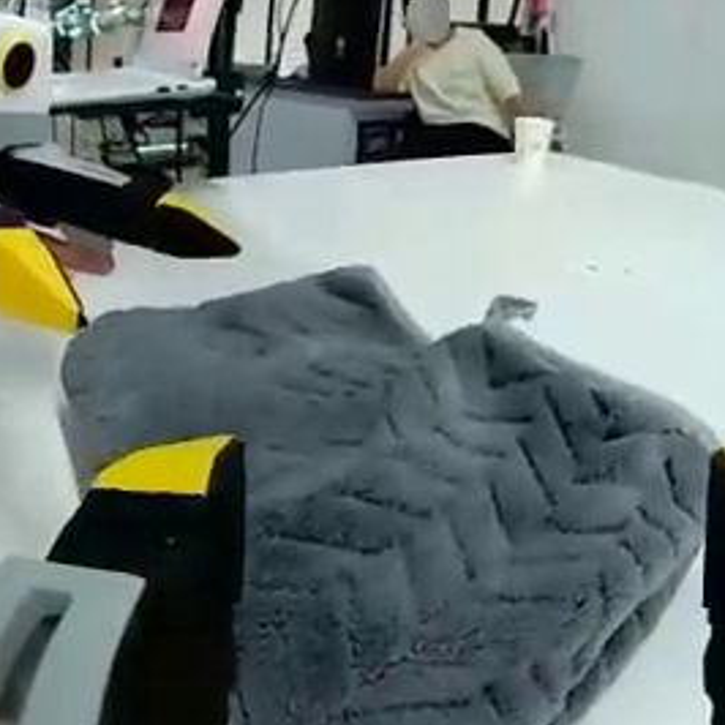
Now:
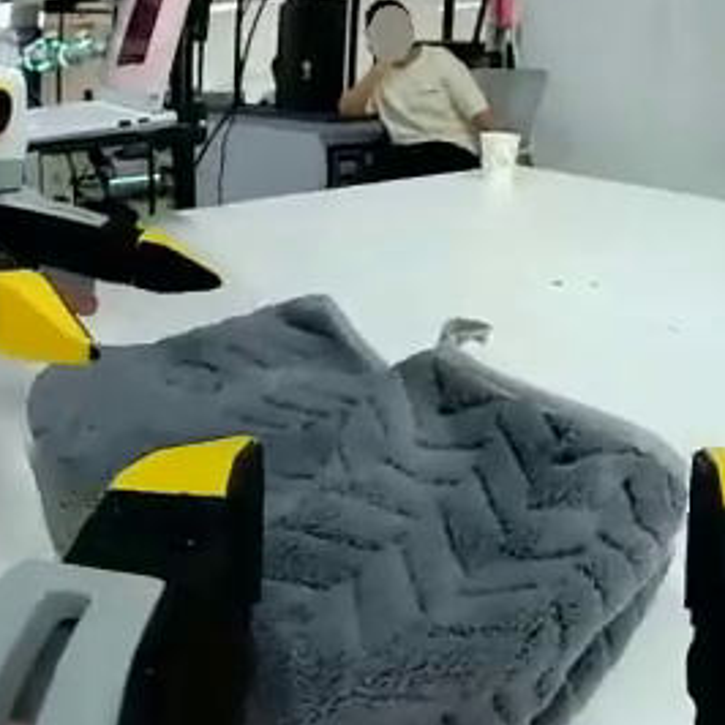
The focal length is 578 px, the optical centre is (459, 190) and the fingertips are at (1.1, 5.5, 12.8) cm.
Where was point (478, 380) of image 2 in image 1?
[527, 354]
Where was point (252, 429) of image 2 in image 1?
[296, 395]
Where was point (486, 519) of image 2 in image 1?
[532, 491]
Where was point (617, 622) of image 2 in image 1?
[650, 601]
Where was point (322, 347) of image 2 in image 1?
[363, 318]
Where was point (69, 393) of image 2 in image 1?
[110, 353]
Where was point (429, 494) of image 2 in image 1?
[477, 464]
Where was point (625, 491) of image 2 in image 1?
[666, 470]
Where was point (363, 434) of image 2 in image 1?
[414, 403]
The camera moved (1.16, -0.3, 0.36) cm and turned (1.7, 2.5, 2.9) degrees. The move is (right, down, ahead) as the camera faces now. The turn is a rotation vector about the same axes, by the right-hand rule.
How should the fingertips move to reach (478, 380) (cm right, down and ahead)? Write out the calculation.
Same point in image 1: (527, 354)
Lens distortion: small
Corrected for the turn = (527, 354) rotated by (-1.7, -2.5, -2.9) degrees = (511, 369)
Parallax in x = 511 - 478 = 33 px
Pixels from centre = 511 - 459 = 52 px
Depth = (focal length × move right - pixels from centre × move ahead) / parallax = (578 × 1.16 - 52 × 0.36) / 33 = (670.48 - 18.72) / 33 = 651.76 / 33 = 19.8 cm
Right of the camera ≈ 0.7 cm
Down from the camera ≈ 6.7 cm
From the fingertips = (right, down, depth) - fingertips = (0.7, 6.7, 19.8) - (1.1, 5.5, 12.8) = (-0.4, 1.2, 7.0) cm
Would closing now pinch that exact spot? no
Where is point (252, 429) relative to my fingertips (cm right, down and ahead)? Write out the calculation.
Same point in image 1: (296, 395)
Lens distortion: too large to triangulate
Estimated depth ≈ 19.5 cm
Right of the camera ≈ -7.8 cm
Down from the camera ≈ 9.0 cm
From the fingertips = (right, down, depth) - fingertips = (-7.8, 9.0, 19.5) - (1.1, 5.5, 12.8) = (-8.9, 3.5, 6.7) cm
Would closing now pinch that exact spot? no
